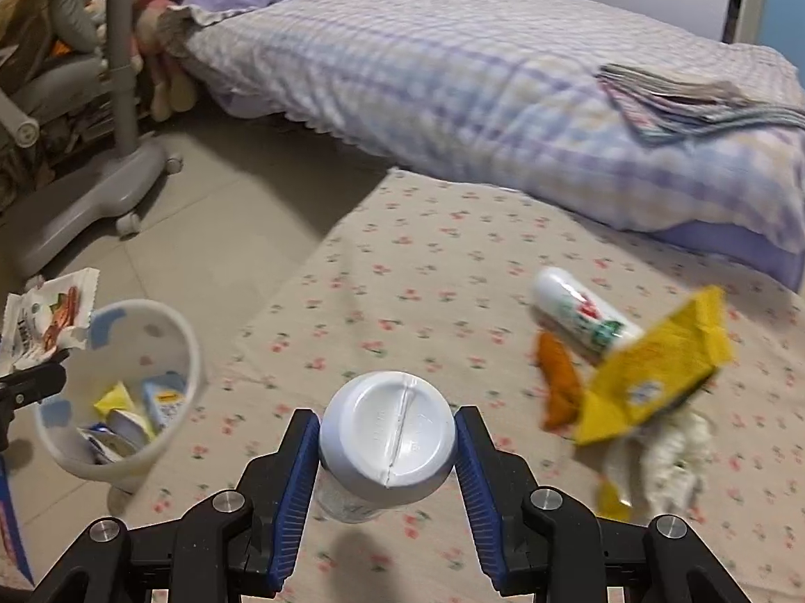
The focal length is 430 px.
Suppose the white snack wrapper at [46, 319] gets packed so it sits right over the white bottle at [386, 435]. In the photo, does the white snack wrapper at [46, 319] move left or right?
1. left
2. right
2
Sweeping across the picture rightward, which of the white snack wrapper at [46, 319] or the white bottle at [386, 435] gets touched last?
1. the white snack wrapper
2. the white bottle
2
